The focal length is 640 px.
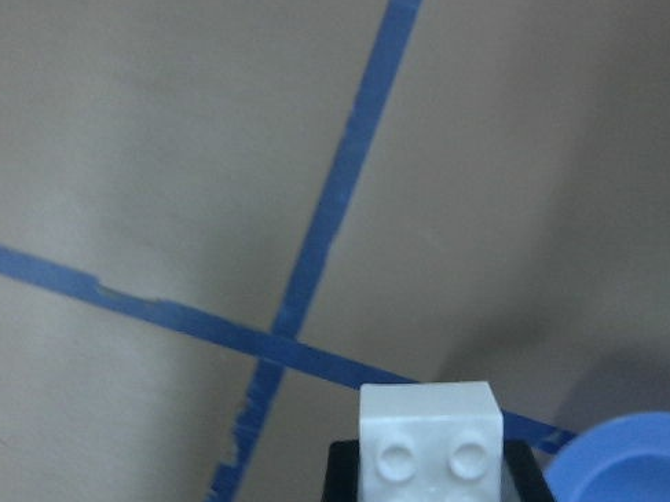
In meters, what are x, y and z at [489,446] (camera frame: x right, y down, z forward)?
(0.034, 0.043, 0.138)

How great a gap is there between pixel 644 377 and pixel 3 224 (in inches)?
8.79

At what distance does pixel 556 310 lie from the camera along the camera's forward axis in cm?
21.4

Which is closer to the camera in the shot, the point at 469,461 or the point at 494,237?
the point at 469,461

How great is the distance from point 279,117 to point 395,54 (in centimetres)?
4.2

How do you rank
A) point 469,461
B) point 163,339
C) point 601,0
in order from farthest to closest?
point 163,339 → point 601,0 → point 469,461

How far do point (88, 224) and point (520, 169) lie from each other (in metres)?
0.144

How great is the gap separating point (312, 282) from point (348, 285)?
0.012m

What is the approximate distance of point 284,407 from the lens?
22.5 cm

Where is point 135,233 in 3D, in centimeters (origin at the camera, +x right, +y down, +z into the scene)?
(-6.6, -0.6, 21.6)

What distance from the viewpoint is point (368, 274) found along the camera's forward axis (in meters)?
0.215

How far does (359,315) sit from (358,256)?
0.021 meters

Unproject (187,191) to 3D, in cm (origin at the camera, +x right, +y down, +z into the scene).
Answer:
(-4.8, -1.9, 21.3)

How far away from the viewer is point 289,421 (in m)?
0.226

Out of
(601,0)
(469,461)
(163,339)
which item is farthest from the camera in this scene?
(163,339)

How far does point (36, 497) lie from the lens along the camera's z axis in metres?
0.235

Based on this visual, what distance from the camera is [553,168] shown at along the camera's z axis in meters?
0.206

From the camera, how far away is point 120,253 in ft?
0.714

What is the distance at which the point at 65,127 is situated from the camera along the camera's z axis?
8.32 inches

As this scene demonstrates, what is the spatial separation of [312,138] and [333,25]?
0.117ft

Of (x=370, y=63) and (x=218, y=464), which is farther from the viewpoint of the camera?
(x=218, y=464)

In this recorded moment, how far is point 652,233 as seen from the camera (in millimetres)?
208
